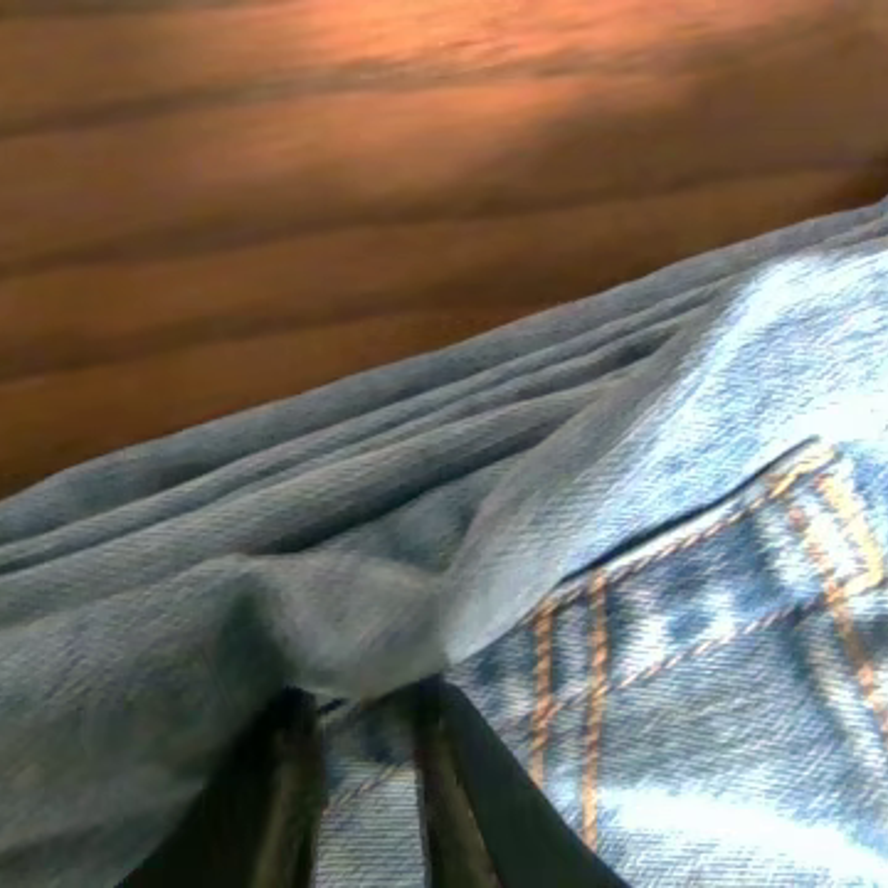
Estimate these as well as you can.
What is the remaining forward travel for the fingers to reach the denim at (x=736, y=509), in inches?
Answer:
0.7
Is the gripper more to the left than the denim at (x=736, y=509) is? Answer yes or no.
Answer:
Yes.
